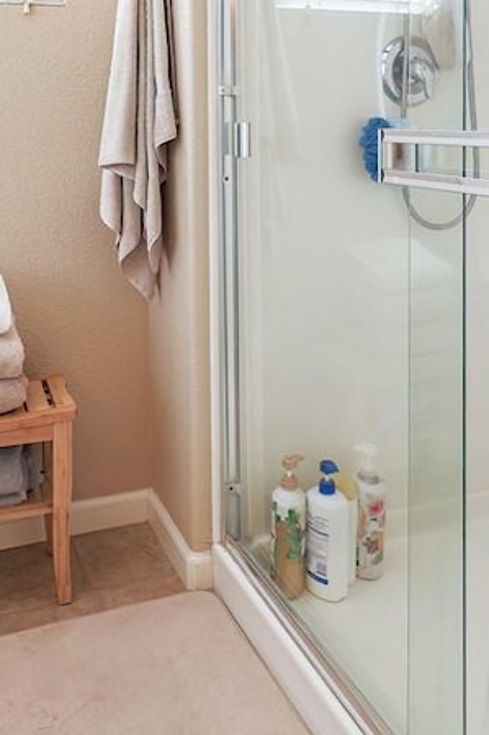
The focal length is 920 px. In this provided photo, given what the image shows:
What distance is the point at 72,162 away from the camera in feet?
7.65

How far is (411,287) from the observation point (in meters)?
1.50

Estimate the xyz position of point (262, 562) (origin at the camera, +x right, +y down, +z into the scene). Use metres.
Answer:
(0.04, 0.42, 2.10)

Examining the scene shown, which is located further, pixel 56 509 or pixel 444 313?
pixel 56 509

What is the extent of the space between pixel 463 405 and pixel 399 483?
1.06 feet

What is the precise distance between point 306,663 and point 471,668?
0.39 m

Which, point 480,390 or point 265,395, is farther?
point 265,395

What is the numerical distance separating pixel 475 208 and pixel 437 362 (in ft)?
0.79

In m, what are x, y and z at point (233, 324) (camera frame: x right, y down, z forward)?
(-0.03, -0.10, 2.12)

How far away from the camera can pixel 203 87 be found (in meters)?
2.02

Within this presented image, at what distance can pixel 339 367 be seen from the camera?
6.19 feet

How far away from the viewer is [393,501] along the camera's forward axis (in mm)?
1724

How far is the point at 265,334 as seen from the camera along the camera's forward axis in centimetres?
205

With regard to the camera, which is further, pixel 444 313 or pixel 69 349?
pixel 69 349

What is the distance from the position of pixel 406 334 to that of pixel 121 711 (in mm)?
889

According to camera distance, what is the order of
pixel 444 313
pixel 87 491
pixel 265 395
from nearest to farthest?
pixel 444 313, pixel 265 395, pixel 87 491

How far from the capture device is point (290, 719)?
1790mm

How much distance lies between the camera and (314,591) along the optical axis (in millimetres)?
1932

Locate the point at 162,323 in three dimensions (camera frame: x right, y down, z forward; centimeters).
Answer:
(-21, -12, 237)

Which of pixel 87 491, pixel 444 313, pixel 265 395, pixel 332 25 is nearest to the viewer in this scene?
pixel 444 313

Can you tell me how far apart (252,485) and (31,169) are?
3.13ft

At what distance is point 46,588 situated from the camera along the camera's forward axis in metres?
2.29

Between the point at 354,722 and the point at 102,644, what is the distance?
25.3 inches
